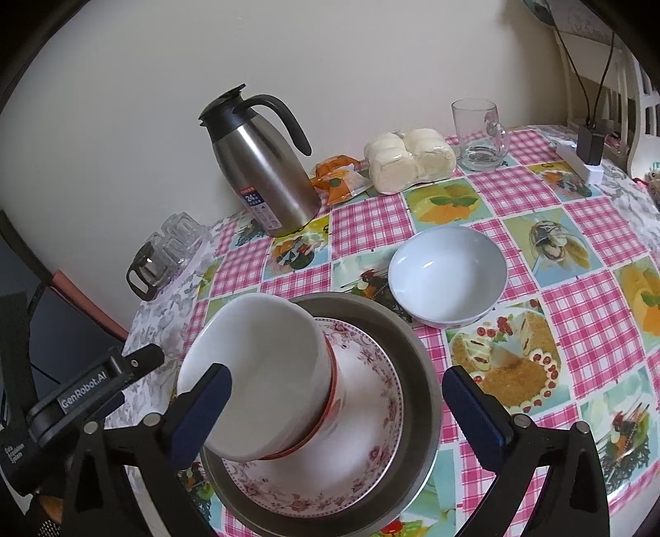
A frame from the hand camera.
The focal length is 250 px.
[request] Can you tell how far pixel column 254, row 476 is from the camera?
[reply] 17.6 centimetres
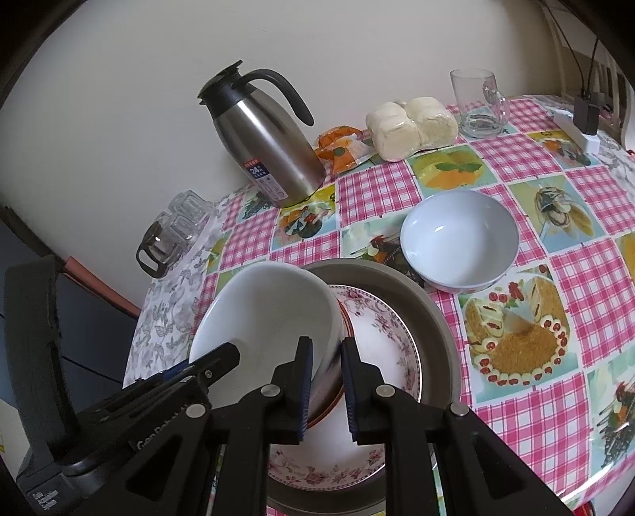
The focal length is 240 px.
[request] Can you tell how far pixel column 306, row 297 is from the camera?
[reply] 15.6 centimetres
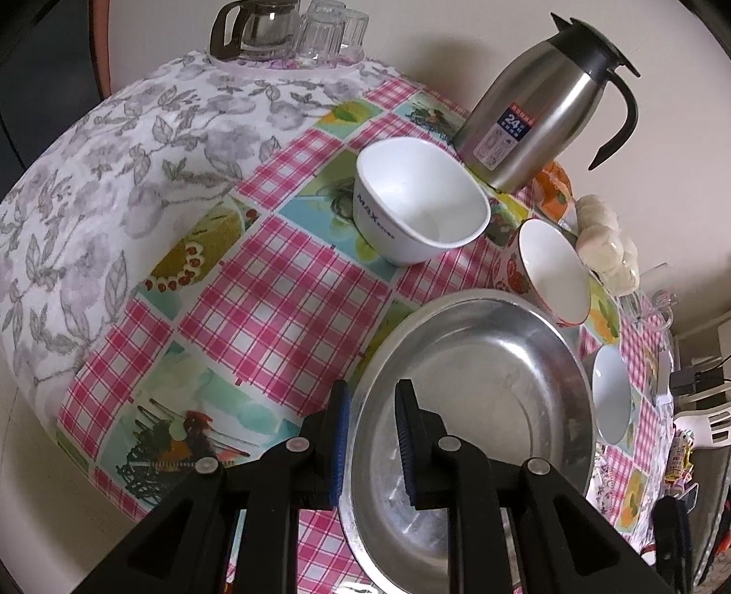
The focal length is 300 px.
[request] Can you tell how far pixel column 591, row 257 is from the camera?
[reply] 34.6 centimetres
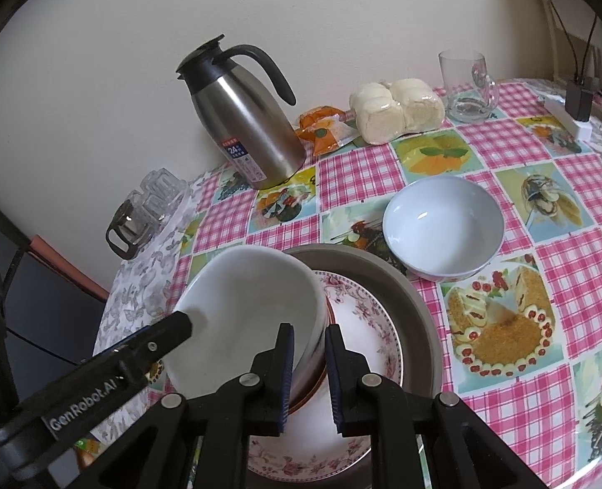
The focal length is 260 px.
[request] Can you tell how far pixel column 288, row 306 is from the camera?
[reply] 16.5 centimetres
